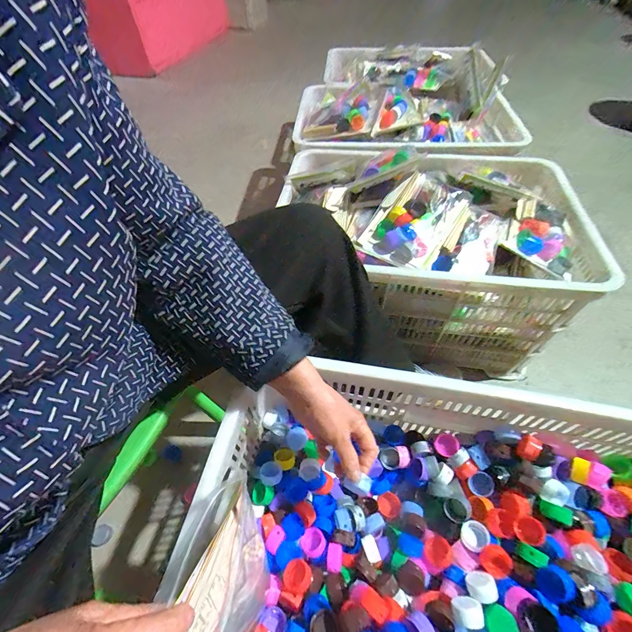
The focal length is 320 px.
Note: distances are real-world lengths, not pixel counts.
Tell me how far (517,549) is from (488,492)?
65 millimetres

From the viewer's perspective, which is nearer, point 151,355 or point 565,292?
point 151,355

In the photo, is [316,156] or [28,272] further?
[316,156]

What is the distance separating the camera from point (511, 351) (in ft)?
2.217

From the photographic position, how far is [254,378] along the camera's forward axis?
35.4 cm

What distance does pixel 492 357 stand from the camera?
0.695 m

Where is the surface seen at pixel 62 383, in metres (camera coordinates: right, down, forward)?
(-0.149, 0.040, 0.185)

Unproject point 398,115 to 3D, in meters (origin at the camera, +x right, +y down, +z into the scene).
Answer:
(0.215, -0.526, 0.845)

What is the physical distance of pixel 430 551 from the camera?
42.1 centimetres

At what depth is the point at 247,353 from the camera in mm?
341

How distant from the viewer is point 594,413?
0.389m

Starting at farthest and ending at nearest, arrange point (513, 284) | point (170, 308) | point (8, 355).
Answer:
1. point (513, 284)
2. point (170, 308)
3. point (8, 355)

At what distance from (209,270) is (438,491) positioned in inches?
17.05

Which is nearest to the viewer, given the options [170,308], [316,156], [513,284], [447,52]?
[170,308]

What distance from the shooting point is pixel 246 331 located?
0.340 metres

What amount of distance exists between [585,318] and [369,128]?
0.712m

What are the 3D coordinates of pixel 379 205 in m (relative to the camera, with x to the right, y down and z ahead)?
(0.125, -0.216, 0.630)

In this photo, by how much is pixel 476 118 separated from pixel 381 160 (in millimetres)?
401

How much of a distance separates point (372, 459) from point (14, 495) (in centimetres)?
33.4

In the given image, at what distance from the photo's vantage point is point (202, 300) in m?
0.325

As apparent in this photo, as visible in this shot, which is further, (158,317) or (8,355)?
(158,317)

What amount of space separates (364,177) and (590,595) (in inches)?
27.63

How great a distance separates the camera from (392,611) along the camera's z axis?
0.362 m
